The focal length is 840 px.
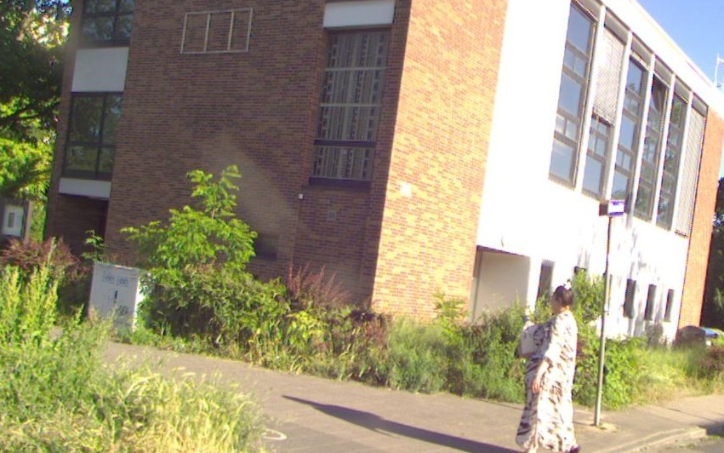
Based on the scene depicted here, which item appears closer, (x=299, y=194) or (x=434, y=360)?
(x=434, y=360)

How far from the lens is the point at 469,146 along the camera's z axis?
18.0 metres

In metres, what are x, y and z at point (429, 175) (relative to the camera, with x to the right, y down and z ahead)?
(1.36, -0.97, 16.84)

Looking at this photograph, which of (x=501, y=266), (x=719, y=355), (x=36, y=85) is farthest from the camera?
(x=36, y=85)

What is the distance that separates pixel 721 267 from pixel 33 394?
145 feet

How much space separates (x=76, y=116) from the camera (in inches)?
1001

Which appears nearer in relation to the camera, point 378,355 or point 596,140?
point 378,355

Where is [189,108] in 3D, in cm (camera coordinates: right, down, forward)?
(-381, -251, 1949)

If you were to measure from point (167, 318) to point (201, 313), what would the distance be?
0.62 meters

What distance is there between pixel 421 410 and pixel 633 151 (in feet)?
60.8

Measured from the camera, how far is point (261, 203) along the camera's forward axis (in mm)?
17792

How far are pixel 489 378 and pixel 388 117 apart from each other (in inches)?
244

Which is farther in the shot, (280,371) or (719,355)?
(719,355)

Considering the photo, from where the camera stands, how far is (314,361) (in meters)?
11.8

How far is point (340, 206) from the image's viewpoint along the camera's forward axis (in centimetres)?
1655

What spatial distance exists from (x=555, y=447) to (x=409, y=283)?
29.5 ft

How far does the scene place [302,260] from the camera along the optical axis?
55.8 feet

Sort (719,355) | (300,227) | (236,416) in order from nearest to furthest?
1. (236,416)
2. (300,227)
3. (719,355)

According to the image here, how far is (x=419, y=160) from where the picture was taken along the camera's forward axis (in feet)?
54.4

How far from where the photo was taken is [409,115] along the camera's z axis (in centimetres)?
1619

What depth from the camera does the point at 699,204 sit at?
1255 inches

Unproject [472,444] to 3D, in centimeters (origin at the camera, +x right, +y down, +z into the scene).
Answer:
(116, 217, 853)

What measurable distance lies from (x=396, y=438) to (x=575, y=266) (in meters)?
16.2
